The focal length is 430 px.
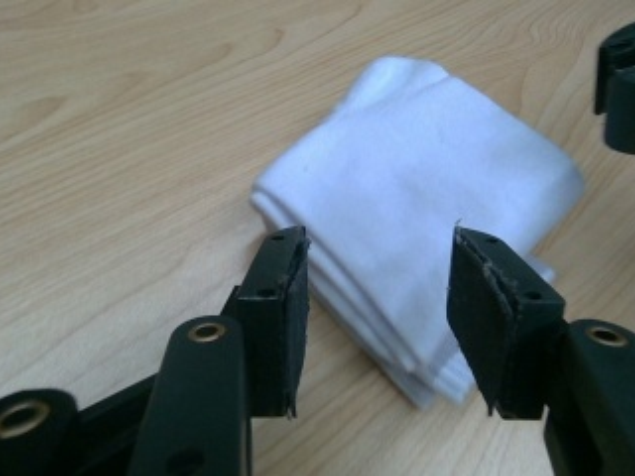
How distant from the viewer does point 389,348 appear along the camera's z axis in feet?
0.431

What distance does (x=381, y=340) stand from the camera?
133mm

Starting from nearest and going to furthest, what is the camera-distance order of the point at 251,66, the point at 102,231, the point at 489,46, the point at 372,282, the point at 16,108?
the point at 372,282
the point at 102,231
the point at 16,108
the point at 251,66
the point at 489,46

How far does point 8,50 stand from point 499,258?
22.2cm

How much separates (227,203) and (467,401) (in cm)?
11.5

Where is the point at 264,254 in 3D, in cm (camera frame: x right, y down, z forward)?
(-1.1, 0.3, 8.9)

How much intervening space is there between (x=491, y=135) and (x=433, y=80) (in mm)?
34

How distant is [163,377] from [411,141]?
0.404 feet

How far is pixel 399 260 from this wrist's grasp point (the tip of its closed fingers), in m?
0.019

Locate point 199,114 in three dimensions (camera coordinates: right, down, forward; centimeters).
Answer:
(-5.3, -5.6, 19.5)

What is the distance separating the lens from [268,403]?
3.02 inches

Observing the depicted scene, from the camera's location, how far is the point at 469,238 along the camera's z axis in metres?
0.091

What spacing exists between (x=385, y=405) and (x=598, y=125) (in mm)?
217

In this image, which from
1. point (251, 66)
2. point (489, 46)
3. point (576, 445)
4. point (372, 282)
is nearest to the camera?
point (576, 445)

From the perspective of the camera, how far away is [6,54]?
19.4 centimetres

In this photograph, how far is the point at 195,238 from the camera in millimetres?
161

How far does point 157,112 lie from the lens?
19.1 cm

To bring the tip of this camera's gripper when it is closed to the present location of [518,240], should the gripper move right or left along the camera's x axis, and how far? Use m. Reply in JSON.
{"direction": "right", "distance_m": 0.052}

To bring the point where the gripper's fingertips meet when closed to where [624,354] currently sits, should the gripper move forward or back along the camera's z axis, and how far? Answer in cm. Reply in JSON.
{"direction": "back", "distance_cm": 5.2}

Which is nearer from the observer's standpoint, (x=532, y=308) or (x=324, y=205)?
(x=532, y=308)

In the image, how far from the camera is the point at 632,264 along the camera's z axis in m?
0.193

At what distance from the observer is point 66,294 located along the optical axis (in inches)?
5.61

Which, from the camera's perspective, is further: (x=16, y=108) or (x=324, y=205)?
(x=16, y=108)

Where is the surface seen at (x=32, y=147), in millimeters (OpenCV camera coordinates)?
(-109, -35, 170)

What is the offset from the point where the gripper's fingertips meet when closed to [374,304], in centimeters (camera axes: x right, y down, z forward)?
(0.2, 1.3, 1.9)

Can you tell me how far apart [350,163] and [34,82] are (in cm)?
14.3

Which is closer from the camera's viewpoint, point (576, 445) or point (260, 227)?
point (576, 445)
